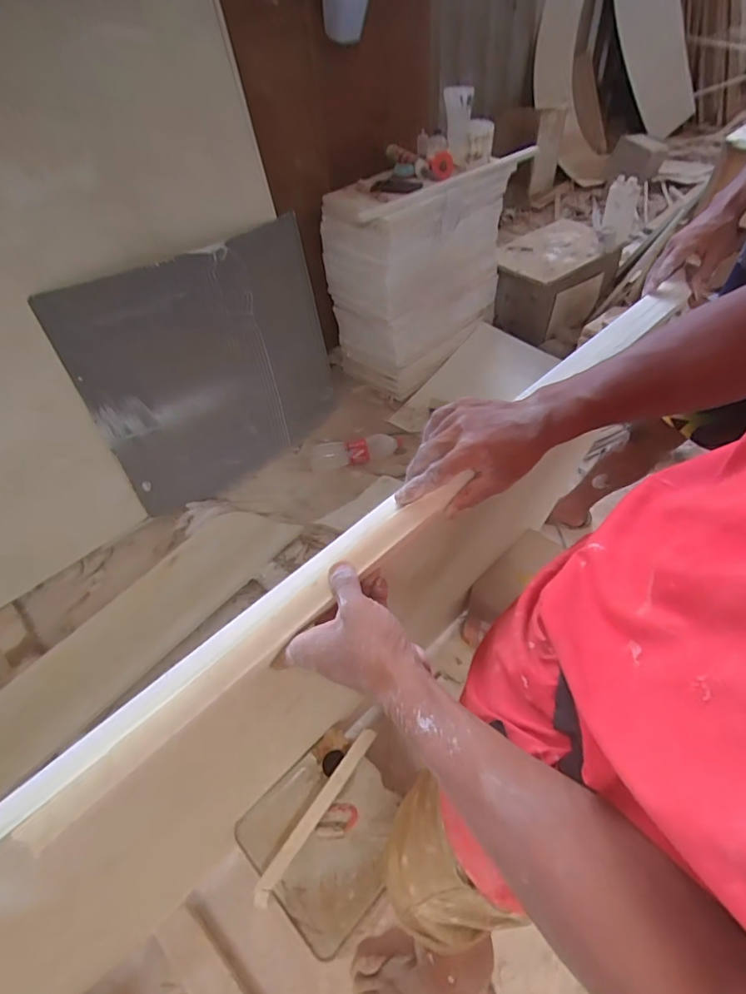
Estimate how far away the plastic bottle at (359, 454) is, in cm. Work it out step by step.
Edge pixels: (308, 460), (399, 444)
Actual span ≈ 31.4 cm
Span in the image = √((399 − 308)² + (460 − 444)²) = 92 px
Focal length ≈ 500 px
Distance from the camera = focal length × actual span ÷ span in the image = 500 × 31.4 ÷ 92 = 170.7 cm
